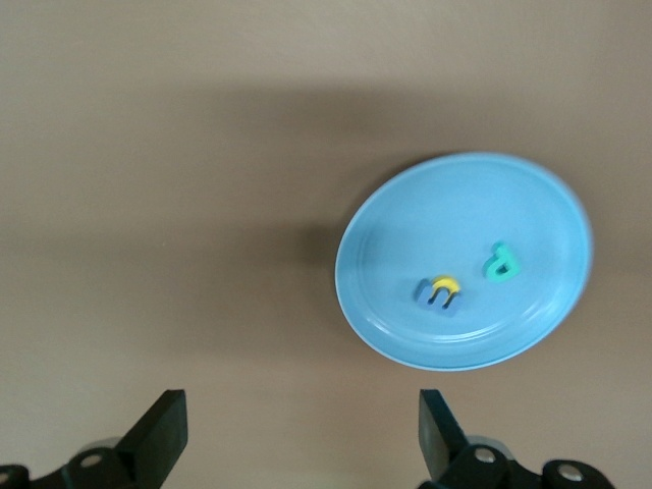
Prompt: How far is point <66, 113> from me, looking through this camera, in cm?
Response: 28.7 centimetres

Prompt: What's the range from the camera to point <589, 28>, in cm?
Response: 25.1 centimetres

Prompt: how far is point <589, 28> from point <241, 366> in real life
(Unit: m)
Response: 0.386 metres

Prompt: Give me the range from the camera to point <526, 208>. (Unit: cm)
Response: 30.0 centimetres

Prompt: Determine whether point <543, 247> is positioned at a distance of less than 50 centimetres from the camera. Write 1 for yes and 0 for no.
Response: 1

